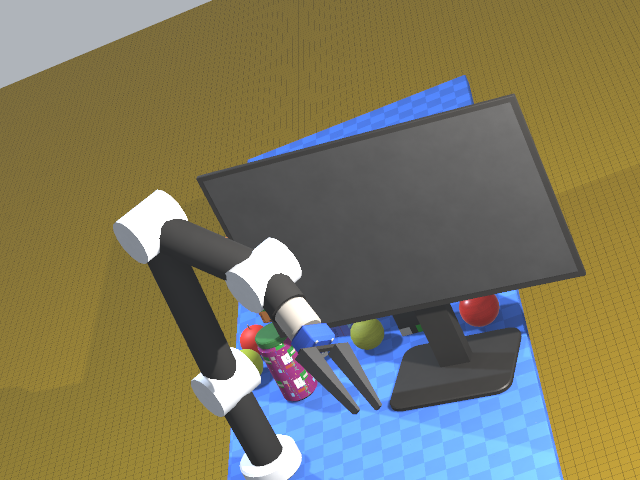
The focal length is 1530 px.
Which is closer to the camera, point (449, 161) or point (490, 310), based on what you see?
point (449, 161)

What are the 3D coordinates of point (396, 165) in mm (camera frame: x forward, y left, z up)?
(2386, -119, 116)

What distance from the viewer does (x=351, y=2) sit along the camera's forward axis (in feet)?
21.27

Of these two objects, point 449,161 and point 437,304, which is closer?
point 449,161

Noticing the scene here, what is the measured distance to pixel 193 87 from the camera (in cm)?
641.9

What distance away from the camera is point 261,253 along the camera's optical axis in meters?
2.25

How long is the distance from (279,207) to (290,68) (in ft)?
12.21

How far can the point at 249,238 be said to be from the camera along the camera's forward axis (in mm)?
2536

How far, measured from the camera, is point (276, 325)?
263.3 cm

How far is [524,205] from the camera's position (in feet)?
7.79

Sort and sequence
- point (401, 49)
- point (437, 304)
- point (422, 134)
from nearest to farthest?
point (422, 134)
point (437, 304)
point (401, 49)

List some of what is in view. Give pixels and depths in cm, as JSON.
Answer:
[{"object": "monitor", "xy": [412, 234], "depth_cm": 245.5}]

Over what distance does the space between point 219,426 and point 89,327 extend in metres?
0.96

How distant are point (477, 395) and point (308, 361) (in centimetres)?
45.6

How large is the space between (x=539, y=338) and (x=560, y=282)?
23.5 centimetres

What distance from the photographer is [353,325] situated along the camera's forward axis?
275.7cm

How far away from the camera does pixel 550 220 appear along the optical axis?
2.38 metres

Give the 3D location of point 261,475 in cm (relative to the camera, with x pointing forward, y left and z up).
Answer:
(253.0, 9.7, -39.0)
